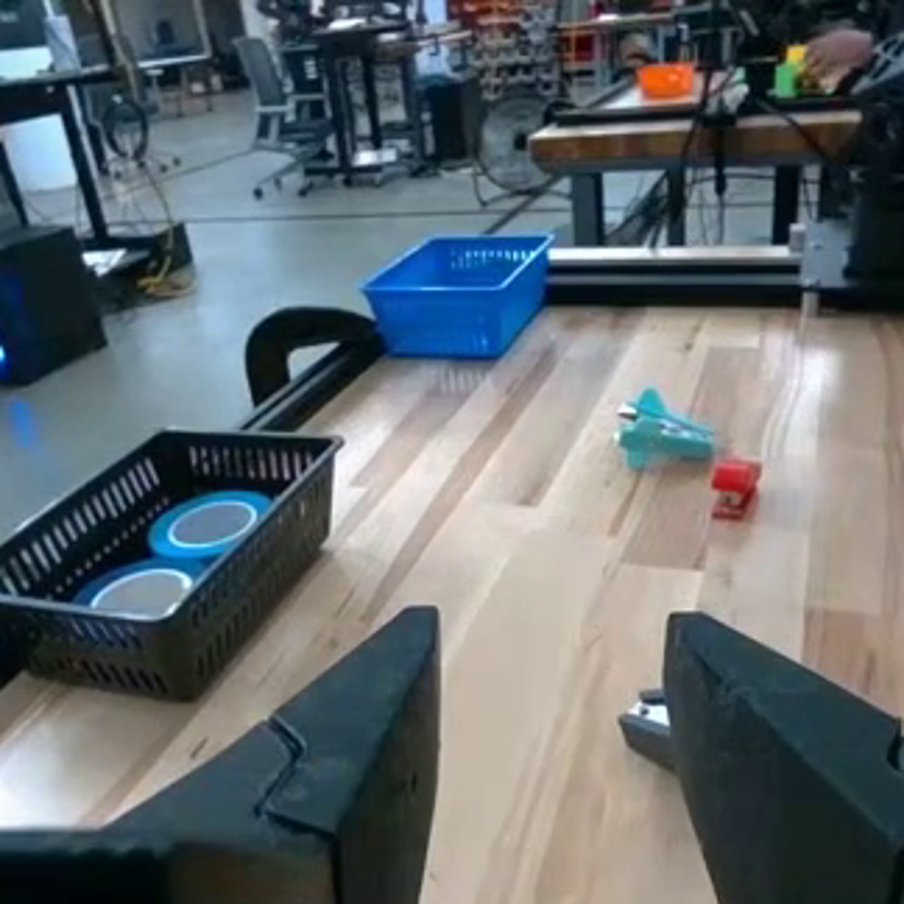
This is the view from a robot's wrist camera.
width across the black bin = 17.1 cm
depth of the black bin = 35.0 cm
